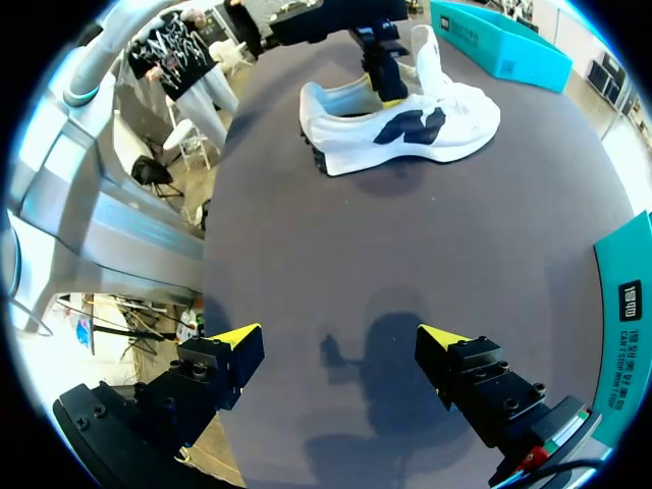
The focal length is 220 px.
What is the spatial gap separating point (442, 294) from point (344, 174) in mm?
198

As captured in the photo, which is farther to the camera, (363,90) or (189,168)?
(189,168)

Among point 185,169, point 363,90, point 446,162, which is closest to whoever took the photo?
point 363,90

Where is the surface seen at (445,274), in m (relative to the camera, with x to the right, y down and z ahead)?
(0.117, 0.027, 0.216)

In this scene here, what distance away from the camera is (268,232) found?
289mm

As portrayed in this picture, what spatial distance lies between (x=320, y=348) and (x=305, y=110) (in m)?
0.272

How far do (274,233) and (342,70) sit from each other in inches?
16.38

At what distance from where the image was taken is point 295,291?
0.256 meters

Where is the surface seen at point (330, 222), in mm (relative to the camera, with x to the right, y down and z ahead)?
(-12, -35, 268)

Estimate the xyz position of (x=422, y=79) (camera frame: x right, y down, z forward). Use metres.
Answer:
(0.091, -0.189, 0.169)

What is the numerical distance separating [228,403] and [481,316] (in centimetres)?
24.1

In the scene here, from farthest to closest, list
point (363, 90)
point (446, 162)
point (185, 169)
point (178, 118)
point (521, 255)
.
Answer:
1. point (185, 169)
2. point (178, 118)
3. point (446, 162)
4. point (363, 90)
5. point (521, 255)

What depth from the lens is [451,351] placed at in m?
0.074

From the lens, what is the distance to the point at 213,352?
66 mm

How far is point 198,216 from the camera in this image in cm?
97.4

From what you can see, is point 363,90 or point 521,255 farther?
point 363,90

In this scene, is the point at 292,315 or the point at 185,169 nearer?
the point at 292,315

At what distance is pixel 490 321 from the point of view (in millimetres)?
188

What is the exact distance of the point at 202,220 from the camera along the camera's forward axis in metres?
0.931

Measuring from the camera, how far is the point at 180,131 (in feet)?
4.197

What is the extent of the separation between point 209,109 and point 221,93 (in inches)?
5.81

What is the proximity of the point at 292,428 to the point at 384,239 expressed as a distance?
27.6cm

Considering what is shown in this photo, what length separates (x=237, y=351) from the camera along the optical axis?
0.081 meters
